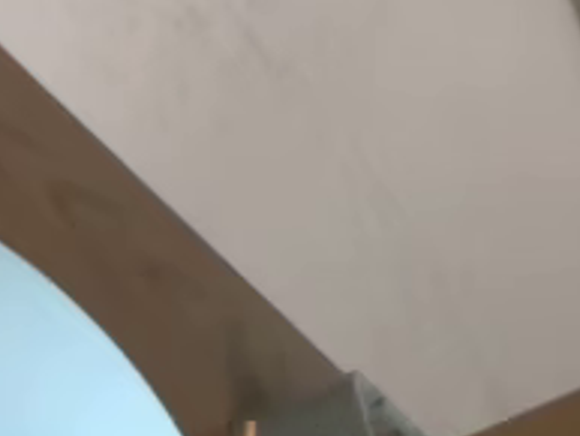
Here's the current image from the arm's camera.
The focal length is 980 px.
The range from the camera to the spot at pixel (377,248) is 900mm.
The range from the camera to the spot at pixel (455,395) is 1146mm.
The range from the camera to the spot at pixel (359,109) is 766mm.
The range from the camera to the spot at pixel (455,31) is 734mm.
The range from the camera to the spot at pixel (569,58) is 788mm.
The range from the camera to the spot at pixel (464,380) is 1126mm.
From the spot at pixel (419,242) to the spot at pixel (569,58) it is 214mm.
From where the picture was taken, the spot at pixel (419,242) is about 908mm away.
